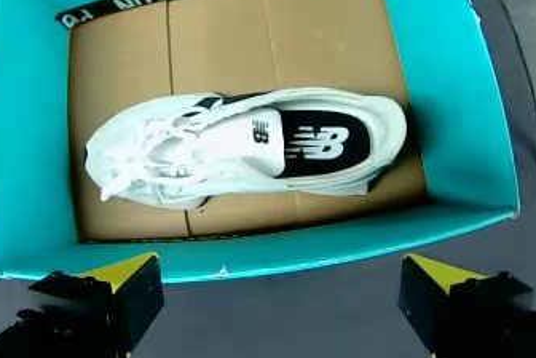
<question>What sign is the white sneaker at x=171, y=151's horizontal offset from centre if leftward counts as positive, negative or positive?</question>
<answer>positive</answer>
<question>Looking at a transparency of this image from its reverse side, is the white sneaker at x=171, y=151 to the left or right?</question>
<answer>right</answer>
